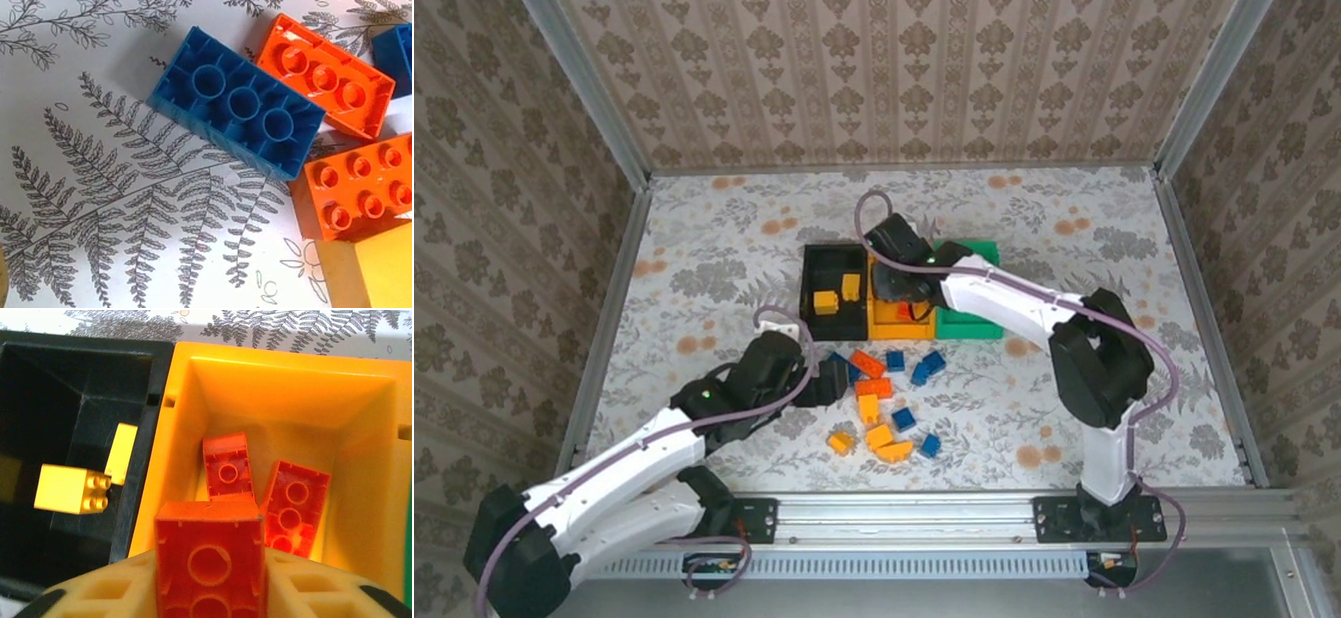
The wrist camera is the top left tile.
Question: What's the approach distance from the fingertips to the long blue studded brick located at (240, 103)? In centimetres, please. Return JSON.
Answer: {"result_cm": 9.4}

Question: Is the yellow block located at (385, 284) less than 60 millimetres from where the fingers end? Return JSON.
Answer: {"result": false}

